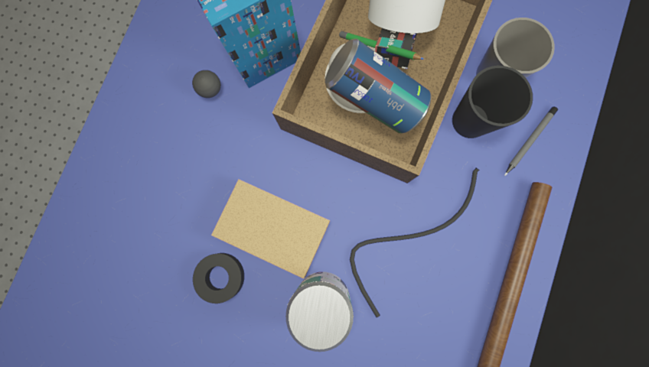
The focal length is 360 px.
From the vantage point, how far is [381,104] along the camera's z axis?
1.413 feet

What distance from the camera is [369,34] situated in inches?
21.55

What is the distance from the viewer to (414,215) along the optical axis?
1.680 feet

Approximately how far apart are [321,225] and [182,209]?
0.206 m

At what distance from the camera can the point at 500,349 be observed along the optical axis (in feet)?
1.513

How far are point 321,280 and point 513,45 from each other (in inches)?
16.14

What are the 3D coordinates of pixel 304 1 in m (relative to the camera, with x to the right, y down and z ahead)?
(-0.031, -0.282, 0.561)

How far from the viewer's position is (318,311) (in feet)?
1.287

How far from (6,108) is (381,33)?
162.9 cm

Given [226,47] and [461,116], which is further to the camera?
[461,116]

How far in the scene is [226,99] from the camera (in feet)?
1.783

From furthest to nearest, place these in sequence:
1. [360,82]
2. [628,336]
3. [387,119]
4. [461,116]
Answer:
[628,336]
[461,116]
[387,119]
[360,82]

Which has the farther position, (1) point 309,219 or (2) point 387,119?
(1) point 309,219

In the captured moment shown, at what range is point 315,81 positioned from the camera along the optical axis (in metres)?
0.540

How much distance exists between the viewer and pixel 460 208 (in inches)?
20.00

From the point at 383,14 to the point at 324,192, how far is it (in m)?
0.247

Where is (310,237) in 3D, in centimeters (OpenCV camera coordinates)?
(-1.9, 7.2, 48.2)
